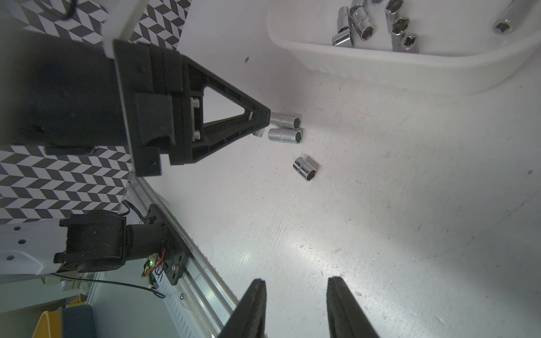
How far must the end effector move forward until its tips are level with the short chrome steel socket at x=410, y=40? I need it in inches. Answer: 5.7 in forward.
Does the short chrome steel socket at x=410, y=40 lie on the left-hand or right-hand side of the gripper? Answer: For the short chrome steel socket at x=410, y=40, it's right.
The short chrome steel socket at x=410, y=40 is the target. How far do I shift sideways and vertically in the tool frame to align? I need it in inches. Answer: In the gripper frame, pointing the fingers straight at the short chrome steel socket at x=410, y=40 calls for a shift of 4.5 in right and 4.5 in up.
